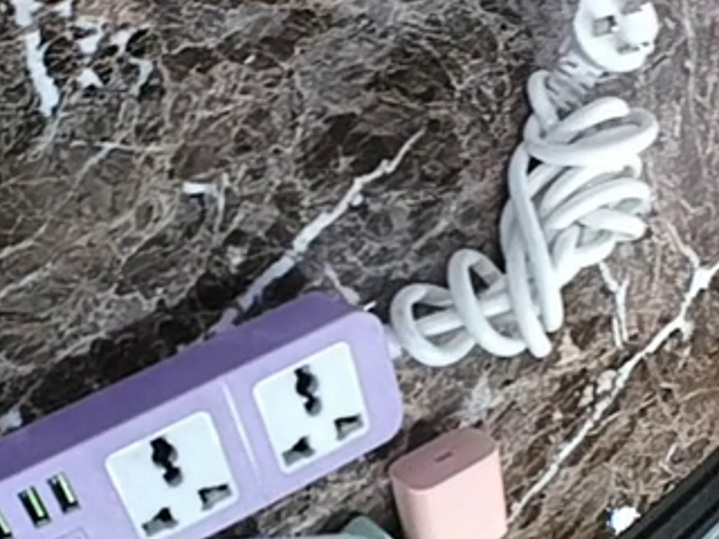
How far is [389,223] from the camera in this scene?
0.280 metres

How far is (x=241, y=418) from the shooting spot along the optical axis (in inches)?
8.97

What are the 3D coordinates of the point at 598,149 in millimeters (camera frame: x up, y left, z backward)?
(45, -88, -274)

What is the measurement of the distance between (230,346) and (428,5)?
0.472 ft

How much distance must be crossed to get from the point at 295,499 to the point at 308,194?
112mm

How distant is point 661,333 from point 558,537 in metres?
0.114

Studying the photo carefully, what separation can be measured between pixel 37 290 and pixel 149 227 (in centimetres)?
4.0

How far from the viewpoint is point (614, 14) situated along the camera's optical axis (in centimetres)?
26.4

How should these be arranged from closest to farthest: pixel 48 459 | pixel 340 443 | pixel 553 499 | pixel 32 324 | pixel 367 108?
pixel 48 459 → pixel 32 324 → pixel 340 443 → pixel 367 108 → pixel 553 499

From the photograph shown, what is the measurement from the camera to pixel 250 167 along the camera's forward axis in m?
0.249

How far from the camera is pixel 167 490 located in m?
0.218

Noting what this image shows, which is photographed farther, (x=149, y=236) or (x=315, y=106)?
(x=315, y=106)

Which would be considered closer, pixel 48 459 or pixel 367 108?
pixel 48 459

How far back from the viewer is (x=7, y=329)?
21.6 centimetres

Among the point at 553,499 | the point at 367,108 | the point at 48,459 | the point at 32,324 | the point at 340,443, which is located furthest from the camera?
the point at 553,499

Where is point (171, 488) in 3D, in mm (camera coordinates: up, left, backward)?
(-65, 55, -219)

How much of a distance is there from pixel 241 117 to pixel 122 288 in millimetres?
67

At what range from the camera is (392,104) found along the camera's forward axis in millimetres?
273

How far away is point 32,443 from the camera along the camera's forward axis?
0.207 metres

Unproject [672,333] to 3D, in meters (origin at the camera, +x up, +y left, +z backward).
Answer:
(-0.029, -0.164, -0.380)

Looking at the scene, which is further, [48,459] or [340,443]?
[340,443]

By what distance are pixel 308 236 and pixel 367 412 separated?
6.2cm

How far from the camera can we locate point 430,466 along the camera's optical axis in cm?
29.0
